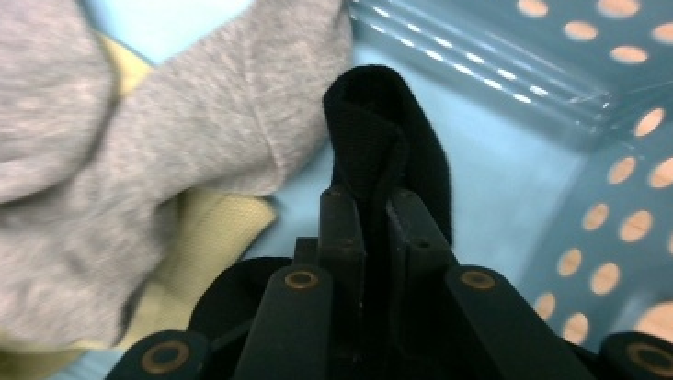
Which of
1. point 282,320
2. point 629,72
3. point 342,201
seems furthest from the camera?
point 629,72

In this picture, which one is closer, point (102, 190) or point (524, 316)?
point (524, 316)

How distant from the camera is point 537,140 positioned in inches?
5.31

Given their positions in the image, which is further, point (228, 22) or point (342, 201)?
point (228, 22)

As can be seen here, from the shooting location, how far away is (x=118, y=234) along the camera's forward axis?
110 millimetres

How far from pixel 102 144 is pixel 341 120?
0.269 ft

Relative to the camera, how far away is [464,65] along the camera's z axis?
0.441ft

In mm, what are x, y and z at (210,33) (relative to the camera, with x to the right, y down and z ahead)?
(-42, -52, 131)

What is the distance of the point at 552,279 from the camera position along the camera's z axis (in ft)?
0.399

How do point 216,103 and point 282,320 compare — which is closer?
point 282,320

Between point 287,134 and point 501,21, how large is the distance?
75 millimetres

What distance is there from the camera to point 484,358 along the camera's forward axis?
5.6 centimetres

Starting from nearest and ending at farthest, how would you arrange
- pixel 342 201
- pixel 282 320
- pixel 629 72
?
pixel 282 320
pixel 342 201
pixel 629 72

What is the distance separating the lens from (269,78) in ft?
0.402

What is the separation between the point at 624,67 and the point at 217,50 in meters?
0.124

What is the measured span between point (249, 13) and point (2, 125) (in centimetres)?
8.4

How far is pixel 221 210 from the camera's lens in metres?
0.134

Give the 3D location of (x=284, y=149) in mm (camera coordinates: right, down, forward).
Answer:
(-16, -12, 123)

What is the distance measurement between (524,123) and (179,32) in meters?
0.123

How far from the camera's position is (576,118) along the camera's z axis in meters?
0.133

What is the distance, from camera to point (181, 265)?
13.5 cm

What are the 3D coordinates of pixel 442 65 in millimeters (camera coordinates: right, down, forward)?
(35, -42, 135)
